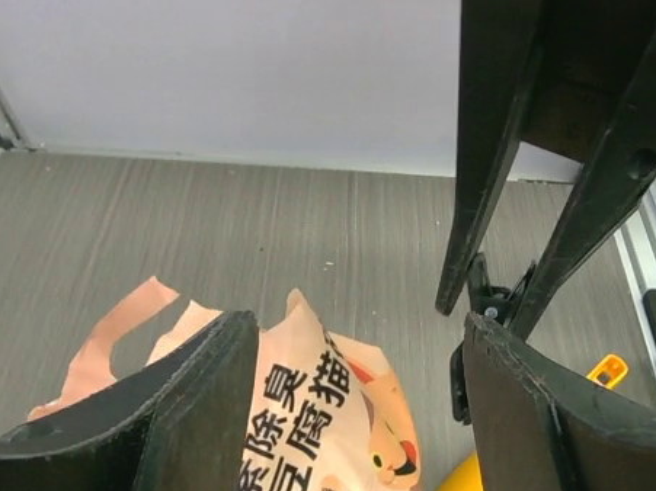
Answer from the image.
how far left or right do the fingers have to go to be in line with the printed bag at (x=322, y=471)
left by 2.5 cm
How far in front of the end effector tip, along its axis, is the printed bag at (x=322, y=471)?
3.1 cm
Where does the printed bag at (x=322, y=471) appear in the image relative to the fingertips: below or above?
below
